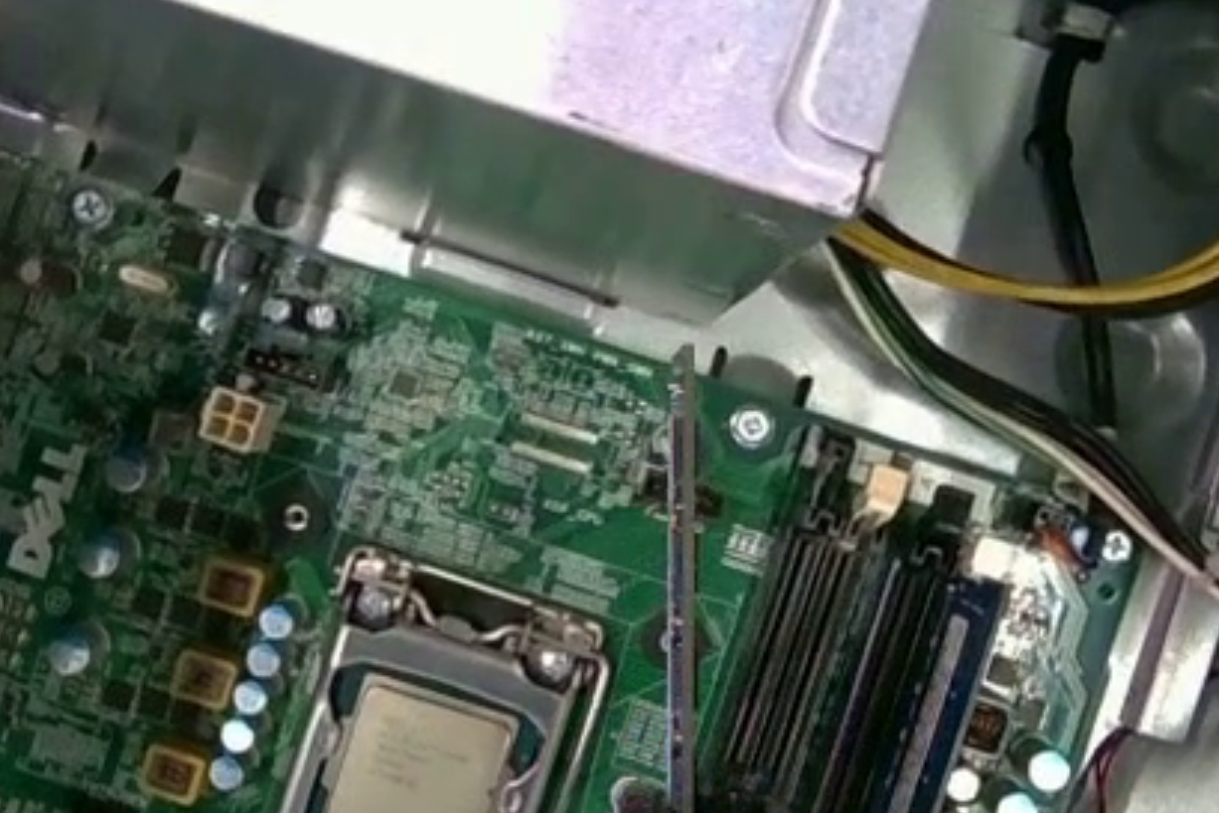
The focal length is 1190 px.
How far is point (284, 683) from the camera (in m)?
0.22
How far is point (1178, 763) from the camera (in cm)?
24.0
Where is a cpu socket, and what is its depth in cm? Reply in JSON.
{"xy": [454, 716], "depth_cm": 22.0}
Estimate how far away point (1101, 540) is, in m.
0.22
